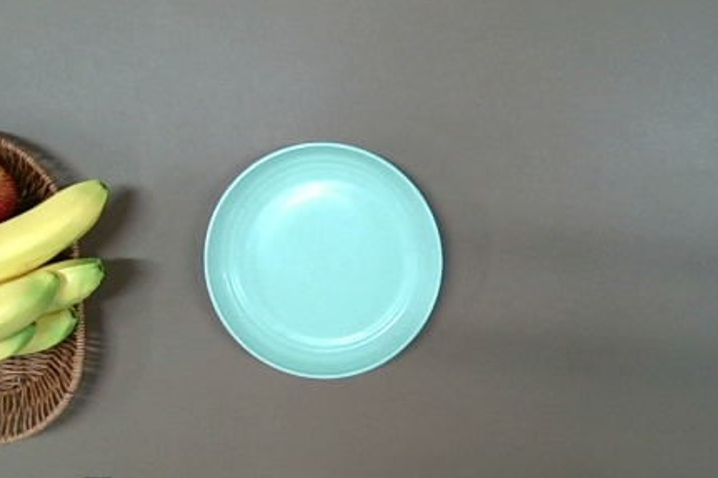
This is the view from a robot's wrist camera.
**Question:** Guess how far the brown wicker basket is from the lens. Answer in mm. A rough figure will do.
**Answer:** 589 mm.

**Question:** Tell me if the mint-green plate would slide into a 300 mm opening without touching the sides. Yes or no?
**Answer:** Yes.

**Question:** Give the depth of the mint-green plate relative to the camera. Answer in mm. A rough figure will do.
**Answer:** 558 mm.

